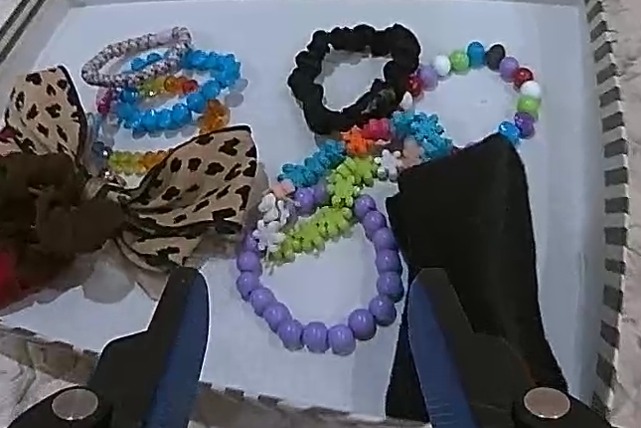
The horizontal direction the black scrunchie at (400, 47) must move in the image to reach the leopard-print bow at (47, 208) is left.
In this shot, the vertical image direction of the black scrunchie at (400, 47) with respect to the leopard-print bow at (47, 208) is up.
